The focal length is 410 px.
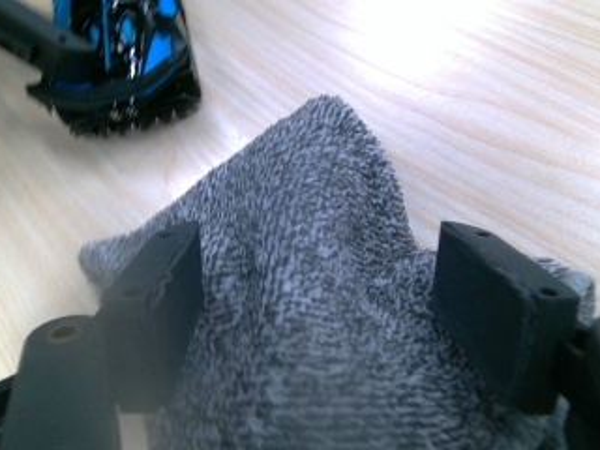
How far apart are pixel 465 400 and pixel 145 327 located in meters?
0.068

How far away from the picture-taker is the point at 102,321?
0.214 ft

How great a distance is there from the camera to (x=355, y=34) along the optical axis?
8.45 inches

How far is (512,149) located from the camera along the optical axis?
0.172 meters

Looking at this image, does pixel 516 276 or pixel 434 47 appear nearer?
pixel 516 276

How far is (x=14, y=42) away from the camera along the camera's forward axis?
0.519 feet

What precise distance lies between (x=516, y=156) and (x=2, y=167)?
228mm

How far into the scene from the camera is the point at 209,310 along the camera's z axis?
0.329ft

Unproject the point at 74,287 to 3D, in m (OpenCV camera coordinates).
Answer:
(-0.086, 0.024, 0.152)

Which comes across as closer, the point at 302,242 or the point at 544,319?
the point at 544,319

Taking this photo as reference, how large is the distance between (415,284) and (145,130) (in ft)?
0.474

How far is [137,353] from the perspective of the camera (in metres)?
0.066

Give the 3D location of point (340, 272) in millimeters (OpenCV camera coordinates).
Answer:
(10, 12, 99)

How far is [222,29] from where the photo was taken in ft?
0.739

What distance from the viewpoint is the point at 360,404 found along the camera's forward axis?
8.4 cm

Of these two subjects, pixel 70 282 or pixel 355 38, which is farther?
pixel 355 38

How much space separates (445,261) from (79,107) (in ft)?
0.479

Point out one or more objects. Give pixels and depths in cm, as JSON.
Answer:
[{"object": "grey terry cloth", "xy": [327, 310], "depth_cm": 9.2}]
